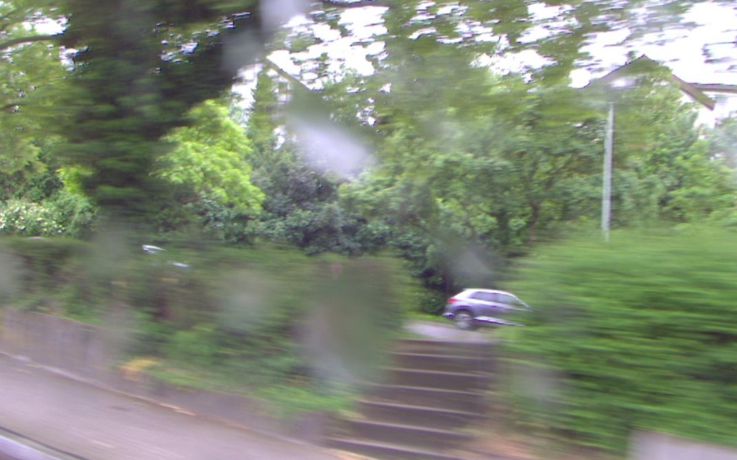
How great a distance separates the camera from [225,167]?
33935 millimetres

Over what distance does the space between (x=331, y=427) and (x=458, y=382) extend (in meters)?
1.47

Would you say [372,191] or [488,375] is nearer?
[488,375]

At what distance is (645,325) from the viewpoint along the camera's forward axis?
6181mm

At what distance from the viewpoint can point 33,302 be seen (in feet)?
32.0

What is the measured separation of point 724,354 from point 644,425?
0.94m

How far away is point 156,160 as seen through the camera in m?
9.72

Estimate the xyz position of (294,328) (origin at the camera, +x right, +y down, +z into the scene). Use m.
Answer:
(-0.79, 1.00, 7.60)

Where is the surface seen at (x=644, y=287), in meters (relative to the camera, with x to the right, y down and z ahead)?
(2.20, 0.46, 6.20)

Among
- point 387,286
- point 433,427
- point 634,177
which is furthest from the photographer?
point 634,177

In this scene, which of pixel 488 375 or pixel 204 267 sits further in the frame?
pixel 204 267

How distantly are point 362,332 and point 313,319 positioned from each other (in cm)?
148

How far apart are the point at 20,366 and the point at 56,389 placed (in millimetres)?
1400

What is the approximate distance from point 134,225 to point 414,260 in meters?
38.5

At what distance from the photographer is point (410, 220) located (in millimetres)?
39336

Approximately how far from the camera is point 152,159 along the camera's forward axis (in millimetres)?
9743

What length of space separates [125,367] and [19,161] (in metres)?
15.3

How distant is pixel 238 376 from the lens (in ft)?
25.3

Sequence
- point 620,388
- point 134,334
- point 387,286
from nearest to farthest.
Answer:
point 620,388, point 134,334, point 387,286

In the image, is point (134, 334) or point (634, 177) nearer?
point (134, 334)

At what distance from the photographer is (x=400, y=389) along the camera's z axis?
7.61m

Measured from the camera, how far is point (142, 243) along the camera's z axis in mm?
10202

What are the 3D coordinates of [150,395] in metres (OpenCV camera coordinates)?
(-2.50, 1.81, 7.98)
